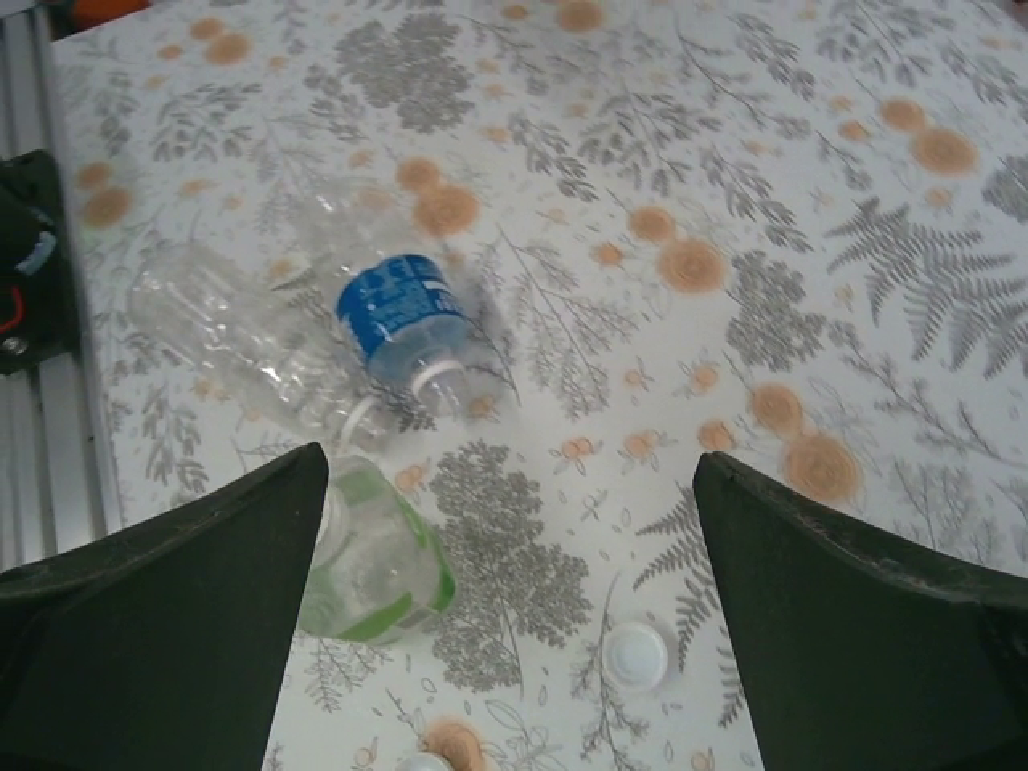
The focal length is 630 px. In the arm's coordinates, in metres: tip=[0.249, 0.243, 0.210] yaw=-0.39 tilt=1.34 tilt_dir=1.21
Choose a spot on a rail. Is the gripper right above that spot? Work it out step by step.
Rail: pixel (57, 418)
Going straight down, the gripper lands at: (549, 595)
Offset right in the picture ≈ -0.317 m
Offset up in the picture ≈ 0.110 m
Picture right, in the arm's axes = (cos(yaw), sin(yaw)) = (cos(-0.39), sin(-0.39)) = (0.925, -0.380)
Picture up, in the arm's axes = (-sin(yaw), cos(yaw)) = (0.380, 0.925)
Move = offset right · picture right + offset up · picture up = -0.317 · (0.925, -0.380) + 0.110 · (0.380, 0.925) = (-0.251, 0.222) m
Target = tip + move = (0.249, 0.243) + (-0.251, 0.222) = (-0.002, 0.465) m
Distance to move = √((-0.251)² + 0.222²) = 0.335 m
Lined up (within 0.02 m)? 0.335 ≥ 0.02, so no
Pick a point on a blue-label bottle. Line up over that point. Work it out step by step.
Blue-label bottle: pixel (399, 312)
Going straight down, the gripper lands at: (549, 595)
Offset right in the picture ≈ -0.077 m
Offset up in the picture ≈ 0.136 m
Picture right, in the arm's axes = (cos(yaw), sin(yaw)) = (cos(-0.39), sin(-0.39)) = (0.925, -0.380)
Picture up, in the arm's axes = (-sin(yaw), cos(yaw)) = (0.380, 0.925)
Move = offset right · picture right + offset up · picture up = -0.077 · (0.925, -0.380) + 0.136 · (0.380, 0.925) = (-0.020, 0.155) m
Target = tip + move = (0.249, 0.243) + (-0.020, 0.155) = (0.229, 0.398) m
Distance to move = √((-0.020)² + 0.155²) = 0.156 m
Lined up to begin with (within 0.02 m)? 0.156 ≥ 0.02, so no
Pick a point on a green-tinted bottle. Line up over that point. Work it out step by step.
Green-tinted bottle: pixel (375, 572)
Going straight down, the gripper lands at: (549, 595)
Offset right in the picture ≈ -0.059 m
Offset up in the picture ≈ -0.008 m (measured in the arm's xy plane; from this camera angle, the point appears above the landing spot)
Picture right, in the arm's axes = (cos(yaw), sin(yaw)) = (cos(-0.39), sin(-0.39)) = (0.925, -0.380)
Picture up, in the arm's axes = (-sin(yaw), cos(yaw)) = (0.380, 0.925)
Move = offset right · picture right + offset up · picture up = -0.059 · (0.925, -0.380) + (-0.008) · (0.380, 0.925) = (-0.058, 0.015) m
Target = tip + move = (0.249, 0.243) + (-0.058, 0.015) = (0.191, 0.258) m
Distance to move = √((-0.058)² + 0.015²) = 0.060 m
Lined up to begin with (within 0.02 m)? 0.060 ≥ 0.02, so no
